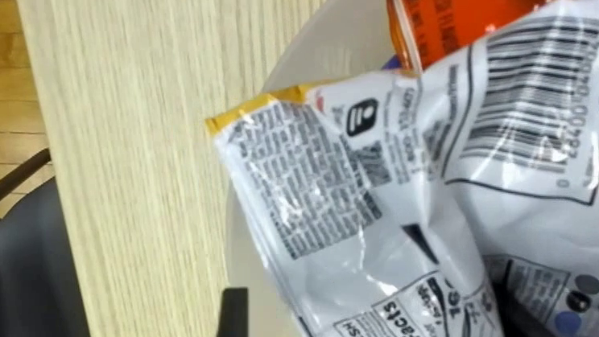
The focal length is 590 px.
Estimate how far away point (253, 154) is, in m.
0.15
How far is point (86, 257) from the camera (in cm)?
30.9
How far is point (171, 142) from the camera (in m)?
0.28
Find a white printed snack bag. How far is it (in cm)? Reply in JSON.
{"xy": [356, 221], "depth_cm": 14.6}
